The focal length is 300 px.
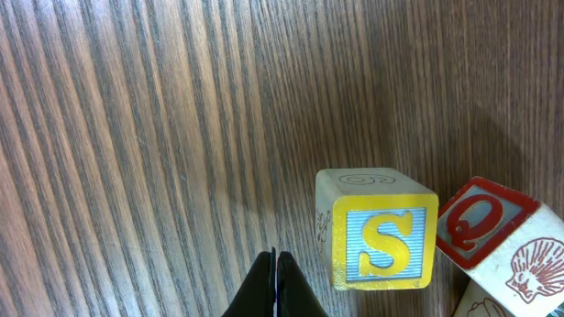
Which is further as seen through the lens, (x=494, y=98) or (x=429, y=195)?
(x=494, y=98)

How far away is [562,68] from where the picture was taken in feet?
0.347

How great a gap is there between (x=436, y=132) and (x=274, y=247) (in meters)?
0.074

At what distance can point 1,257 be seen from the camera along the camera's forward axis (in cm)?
11.2

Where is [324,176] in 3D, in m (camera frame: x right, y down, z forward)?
(0.014, 0.006, 0.101)

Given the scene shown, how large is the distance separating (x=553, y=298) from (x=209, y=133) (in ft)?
0.392

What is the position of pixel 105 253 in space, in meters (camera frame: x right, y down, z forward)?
(-0.069, 0.037, 0.113)

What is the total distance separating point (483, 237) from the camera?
0.092 m

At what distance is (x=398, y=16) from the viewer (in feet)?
0.326

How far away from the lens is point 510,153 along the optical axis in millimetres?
112

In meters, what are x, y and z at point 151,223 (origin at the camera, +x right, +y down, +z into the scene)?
(-0.049, 0.024, 0.111)

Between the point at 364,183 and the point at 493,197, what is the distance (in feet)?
0.152

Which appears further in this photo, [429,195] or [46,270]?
[46,270]

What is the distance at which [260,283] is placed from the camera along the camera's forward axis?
71 millimetres

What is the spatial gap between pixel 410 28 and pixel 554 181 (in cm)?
8.2

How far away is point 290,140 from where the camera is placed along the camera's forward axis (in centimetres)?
10.7

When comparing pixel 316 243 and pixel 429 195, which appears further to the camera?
pixel 316 243

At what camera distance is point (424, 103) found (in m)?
0.106

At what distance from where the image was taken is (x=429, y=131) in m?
0.108

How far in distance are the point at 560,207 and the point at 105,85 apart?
0.578 ft
